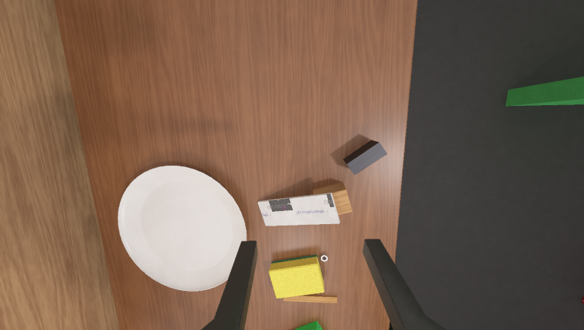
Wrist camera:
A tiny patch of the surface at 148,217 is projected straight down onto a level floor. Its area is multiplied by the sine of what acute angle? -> 90°.
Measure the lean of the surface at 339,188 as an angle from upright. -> 1°.
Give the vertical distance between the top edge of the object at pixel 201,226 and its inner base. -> 18 mm.
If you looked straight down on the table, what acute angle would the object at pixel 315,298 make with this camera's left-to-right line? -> 3°.
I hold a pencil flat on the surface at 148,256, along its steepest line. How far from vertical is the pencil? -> 69°.
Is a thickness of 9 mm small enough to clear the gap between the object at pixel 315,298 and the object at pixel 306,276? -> Yes.
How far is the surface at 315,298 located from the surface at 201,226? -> 286 mm.
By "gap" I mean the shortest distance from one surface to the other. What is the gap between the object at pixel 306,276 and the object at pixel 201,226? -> 57 mm.
